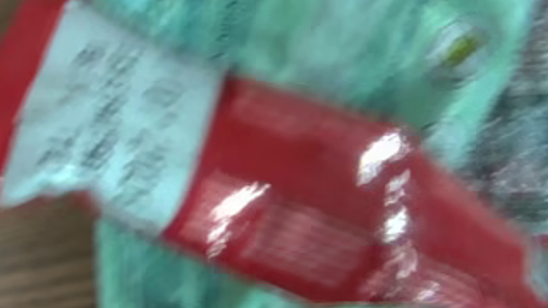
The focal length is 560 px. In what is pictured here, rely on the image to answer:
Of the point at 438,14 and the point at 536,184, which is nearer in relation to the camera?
the point at 438,14

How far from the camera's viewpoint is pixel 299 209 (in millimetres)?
84

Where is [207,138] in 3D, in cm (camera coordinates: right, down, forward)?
(-1.0, -0.2, 7.9)

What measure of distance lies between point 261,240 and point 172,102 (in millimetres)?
25

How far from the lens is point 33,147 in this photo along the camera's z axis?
0.071 metres

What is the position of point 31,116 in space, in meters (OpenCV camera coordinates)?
(-0.032, -0.005, 0.071)

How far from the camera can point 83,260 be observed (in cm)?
12.3

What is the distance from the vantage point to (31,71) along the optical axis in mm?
73

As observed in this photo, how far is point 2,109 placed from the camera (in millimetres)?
71

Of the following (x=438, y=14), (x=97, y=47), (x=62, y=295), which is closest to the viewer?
(x=97, y=47)

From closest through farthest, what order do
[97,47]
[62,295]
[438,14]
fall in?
[97,47] → [438,14] → [62,295]

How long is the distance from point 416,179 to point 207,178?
0.118ft

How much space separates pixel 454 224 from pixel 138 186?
0.055 meters

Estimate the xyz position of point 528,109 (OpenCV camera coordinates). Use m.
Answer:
(0.051, -0.009, 0.122)

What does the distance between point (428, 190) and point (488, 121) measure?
0.032 metres

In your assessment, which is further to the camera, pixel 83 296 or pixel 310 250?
pixel 83 296

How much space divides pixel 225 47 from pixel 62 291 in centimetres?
7.2

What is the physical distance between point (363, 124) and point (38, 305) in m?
0.086

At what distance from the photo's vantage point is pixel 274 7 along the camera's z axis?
0.090 m

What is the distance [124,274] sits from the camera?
110mm

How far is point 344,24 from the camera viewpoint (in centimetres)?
9.3

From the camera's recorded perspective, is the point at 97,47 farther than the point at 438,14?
No

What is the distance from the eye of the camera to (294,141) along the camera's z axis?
8.3 centimetres
